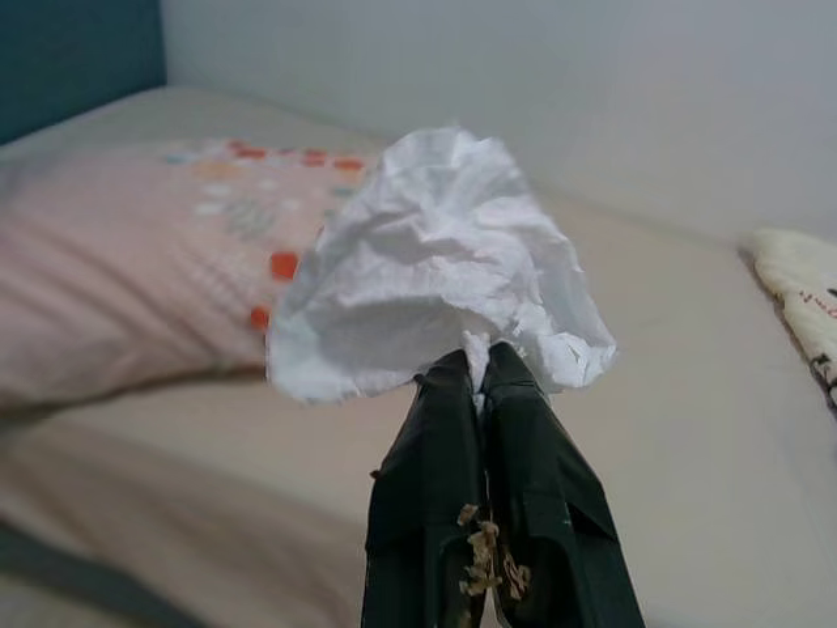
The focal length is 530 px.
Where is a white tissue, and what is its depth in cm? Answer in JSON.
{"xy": [442, 261], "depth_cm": 11.5}
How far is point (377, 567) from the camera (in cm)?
6.4
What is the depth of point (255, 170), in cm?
59.3
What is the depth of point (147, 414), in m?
0.50
